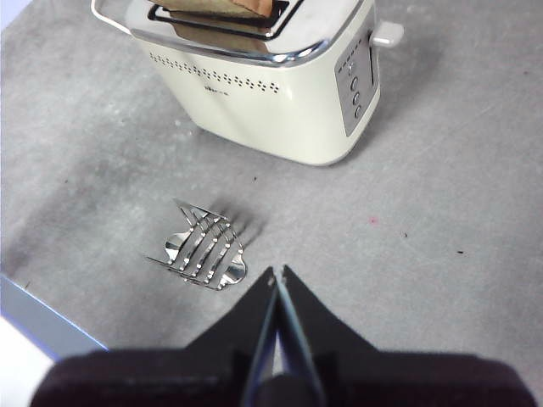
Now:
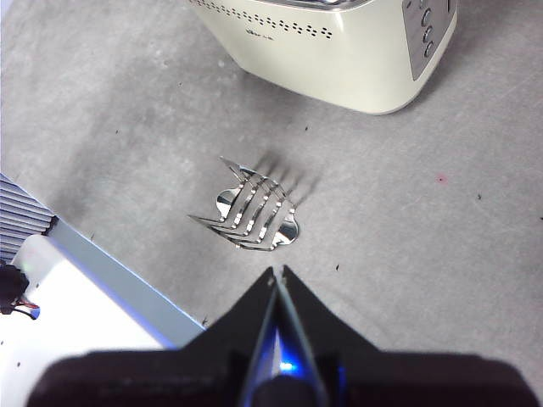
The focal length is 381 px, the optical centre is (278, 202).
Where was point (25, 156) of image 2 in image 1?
out of view
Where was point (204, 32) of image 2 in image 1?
[162, 96]
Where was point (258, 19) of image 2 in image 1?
[216, 76]
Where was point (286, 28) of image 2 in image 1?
[240, 84]
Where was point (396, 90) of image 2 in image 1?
[333, 143]
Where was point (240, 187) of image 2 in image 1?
[190, 231]
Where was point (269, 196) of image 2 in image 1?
[218, 238]
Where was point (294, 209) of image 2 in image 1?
[243, 250]
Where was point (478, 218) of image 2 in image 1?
[406, 253]
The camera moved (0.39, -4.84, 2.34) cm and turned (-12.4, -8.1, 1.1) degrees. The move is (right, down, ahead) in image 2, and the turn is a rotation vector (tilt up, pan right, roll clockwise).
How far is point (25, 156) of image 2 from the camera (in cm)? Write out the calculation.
Match in image 1: out of view, so can't triangulate
Depth ≈ 63.2 cm
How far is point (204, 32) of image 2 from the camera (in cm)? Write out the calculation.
Match in image 1: (162, 96)
Lens distortion: small
Corrected for the turn = (162, 96) rotated by (12.4, 8.1, -1.1) degrees = (209, 7)
Parallax in y = 7 − 32 = -25 px
Pixels from centre = 7 − 202 = -195 px
Depth = (focal length × move down − pixels from centre × move ahead) ÷ parallax = (381 × (-4.84) − (-195) × 2.34) ÷ (-25) = (-1844.04 − (-456.3)) ÷ (-25) = -1387.74 ÷ (-25) = 55.5 cm
